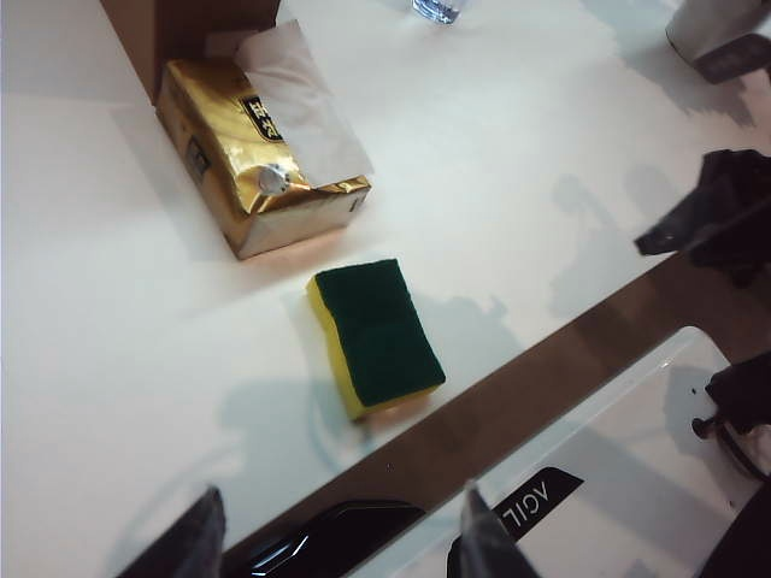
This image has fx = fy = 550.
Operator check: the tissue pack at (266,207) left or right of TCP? left
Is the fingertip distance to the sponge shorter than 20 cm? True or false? false
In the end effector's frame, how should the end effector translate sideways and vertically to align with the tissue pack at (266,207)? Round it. left 8 cm, then down 5 cm
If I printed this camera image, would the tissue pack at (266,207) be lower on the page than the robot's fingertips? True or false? false
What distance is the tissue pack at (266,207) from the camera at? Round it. approx. 36 cm
